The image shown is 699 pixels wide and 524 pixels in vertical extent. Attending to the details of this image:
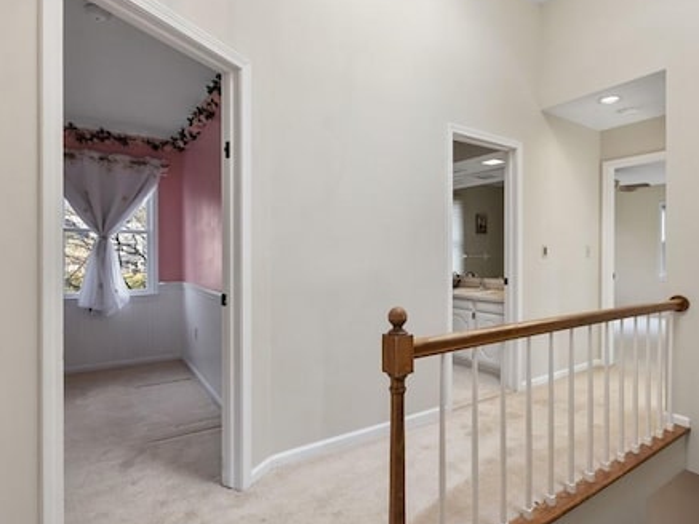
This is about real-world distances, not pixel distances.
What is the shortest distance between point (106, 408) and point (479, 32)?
3933mm

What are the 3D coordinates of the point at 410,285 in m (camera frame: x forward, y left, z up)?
(2.69, -0.41, -0.15)

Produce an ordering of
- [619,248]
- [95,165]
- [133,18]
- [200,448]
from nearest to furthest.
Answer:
[133,18] → [200,448] → [95,165] → [619,248]

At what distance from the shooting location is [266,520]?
173 centimetres

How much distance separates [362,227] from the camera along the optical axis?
2.47m

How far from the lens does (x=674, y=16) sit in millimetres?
2622

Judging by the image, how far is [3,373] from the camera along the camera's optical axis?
3.96 feet

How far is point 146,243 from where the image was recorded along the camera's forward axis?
189 inches

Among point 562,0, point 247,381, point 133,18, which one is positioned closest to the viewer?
point 133,18

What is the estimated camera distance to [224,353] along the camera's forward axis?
2050mm

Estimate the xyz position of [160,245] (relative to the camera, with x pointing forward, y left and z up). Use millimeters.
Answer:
(4805, 2087, 185)

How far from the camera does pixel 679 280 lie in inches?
101

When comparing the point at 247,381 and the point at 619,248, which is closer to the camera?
the point at 247,381

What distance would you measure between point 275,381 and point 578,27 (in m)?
3.53

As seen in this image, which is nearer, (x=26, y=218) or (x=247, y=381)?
(x=26, y=218)

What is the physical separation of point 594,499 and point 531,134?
8.94 feet

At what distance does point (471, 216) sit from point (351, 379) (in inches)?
140

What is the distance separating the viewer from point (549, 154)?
3557 millimetres

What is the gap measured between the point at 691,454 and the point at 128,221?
5279 millimetres

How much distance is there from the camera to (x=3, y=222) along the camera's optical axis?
121 centimetres

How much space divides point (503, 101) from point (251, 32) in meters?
2.09

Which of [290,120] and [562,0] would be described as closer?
[290,120]

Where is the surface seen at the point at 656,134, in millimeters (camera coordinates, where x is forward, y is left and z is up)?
(3557, -2780, 1146)
